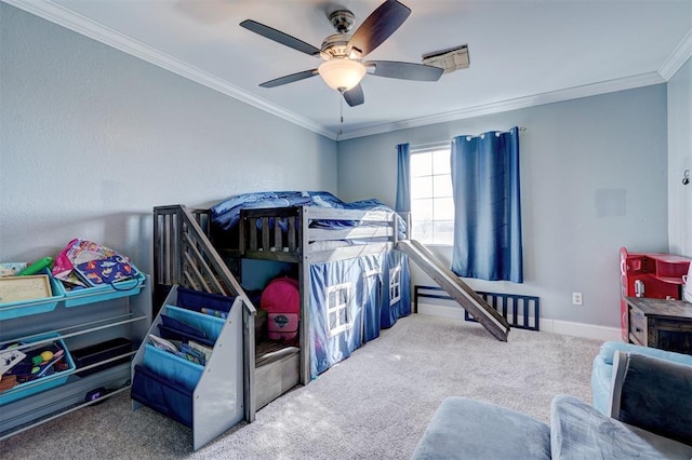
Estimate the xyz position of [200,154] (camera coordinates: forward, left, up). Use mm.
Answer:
(2838, 1317, 680)

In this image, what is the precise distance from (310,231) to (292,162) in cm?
186

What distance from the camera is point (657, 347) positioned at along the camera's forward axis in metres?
1.93

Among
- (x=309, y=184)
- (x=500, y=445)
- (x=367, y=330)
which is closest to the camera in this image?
(x=500, y=445)

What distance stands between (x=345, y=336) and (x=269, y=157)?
7.01ft

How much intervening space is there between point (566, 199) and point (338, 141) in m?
2.97

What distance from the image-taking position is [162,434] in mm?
1733

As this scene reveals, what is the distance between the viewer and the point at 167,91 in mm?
2592

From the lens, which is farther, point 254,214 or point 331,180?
point 331,180

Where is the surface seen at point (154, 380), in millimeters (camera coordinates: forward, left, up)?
(1779, 1089, -856)

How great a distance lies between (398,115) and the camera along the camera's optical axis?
3.87 meters

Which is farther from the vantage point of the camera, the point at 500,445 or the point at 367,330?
the point at 367,330

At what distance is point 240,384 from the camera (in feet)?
6.06

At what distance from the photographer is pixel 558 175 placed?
3.27m

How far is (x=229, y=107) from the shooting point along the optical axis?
3.11 m

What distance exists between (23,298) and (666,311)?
3.72 metres

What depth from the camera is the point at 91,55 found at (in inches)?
85.0

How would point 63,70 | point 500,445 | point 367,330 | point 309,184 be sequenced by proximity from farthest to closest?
1. point 309,184
2. point 367,330
3. point 63,70
4. point 500,445

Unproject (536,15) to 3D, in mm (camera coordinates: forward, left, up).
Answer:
(2021, -1231, 1384)

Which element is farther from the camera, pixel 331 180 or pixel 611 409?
pixel 331 180

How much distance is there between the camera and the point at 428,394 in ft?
6.99

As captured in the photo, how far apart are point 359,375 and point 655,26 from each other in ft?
10.6

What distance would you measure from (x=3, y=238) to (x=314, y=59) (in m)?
2.35
